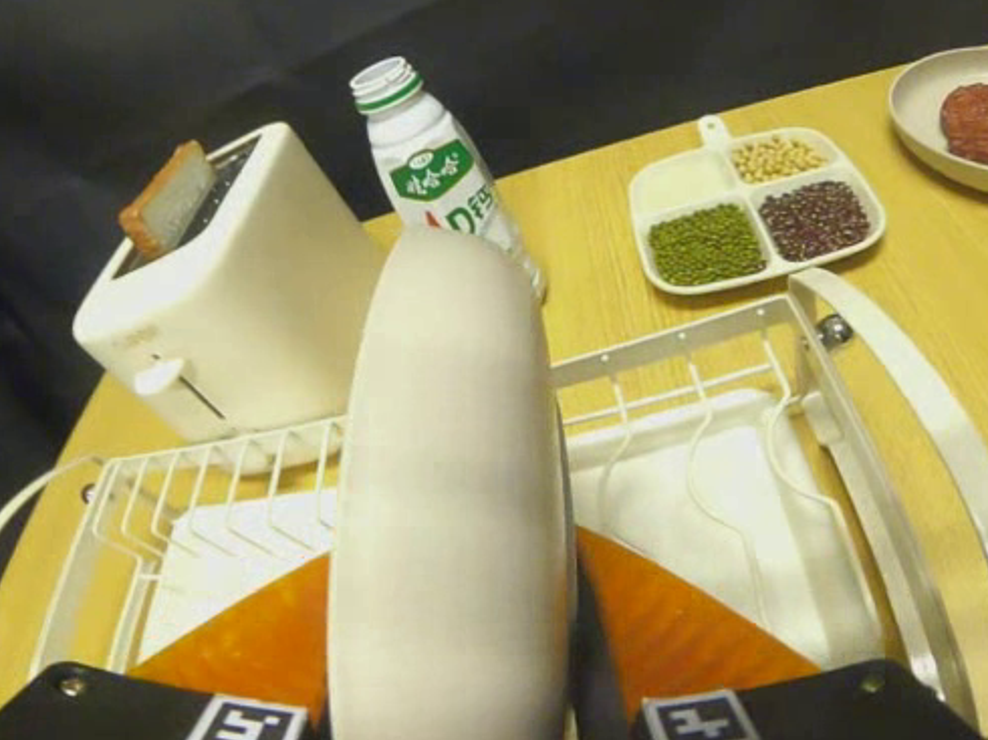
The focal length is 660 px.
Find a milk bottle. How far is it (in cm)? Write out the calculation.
Pixel: (434, 168)
Endpoints: (394, 209), (484, 164)
Apparent span = √((484 − 394)² + (209 − 164)²) = 101 px
Physical span ≈ 5.7 cm
Depth = focal length × physical span / apparent span = 660 × 5.7 / 101 = 37.2 cm
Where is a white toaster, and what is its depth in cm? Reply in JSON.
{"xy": [234, 301], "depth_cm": 31.2}
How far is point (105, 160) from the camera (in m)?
0.69
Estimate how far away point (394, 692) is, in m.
0.07
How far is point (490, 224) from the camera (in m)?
0.38
